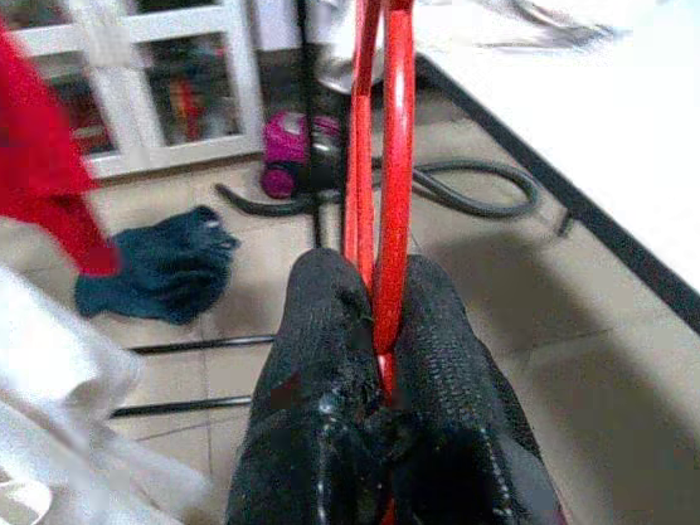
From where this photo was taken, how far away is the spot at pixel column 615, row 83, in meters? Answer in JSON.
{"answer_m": 0.389}

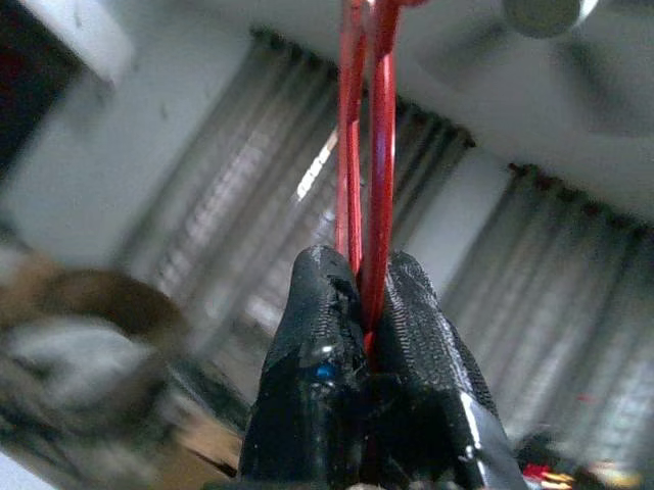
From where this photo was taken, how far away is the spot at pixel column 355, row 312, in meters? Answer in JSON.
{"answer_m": 0.068}

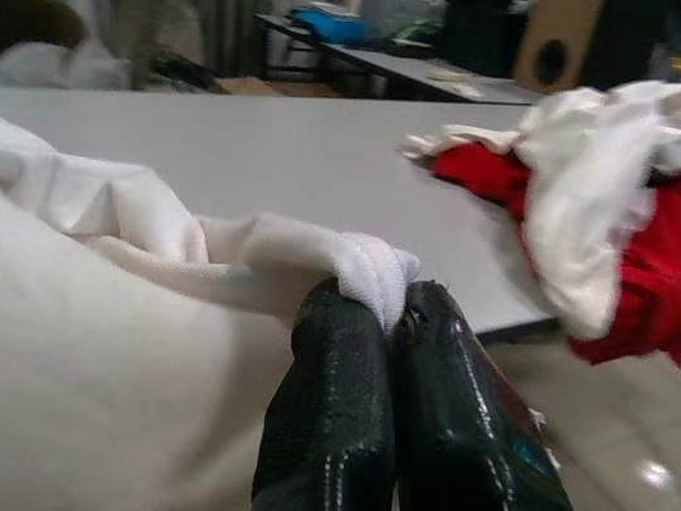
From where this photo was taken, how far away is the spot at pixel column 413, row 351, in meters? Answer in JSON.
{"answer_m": 0.072}

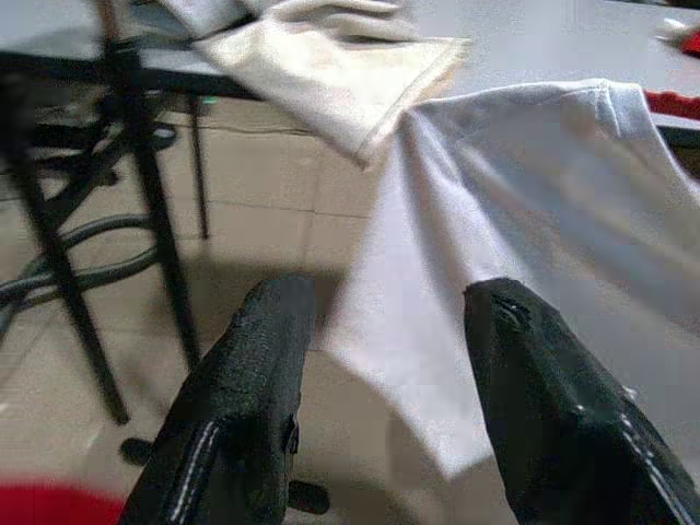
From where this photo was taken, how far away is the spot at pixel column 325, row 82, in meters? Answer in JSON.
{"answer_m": 0.348}

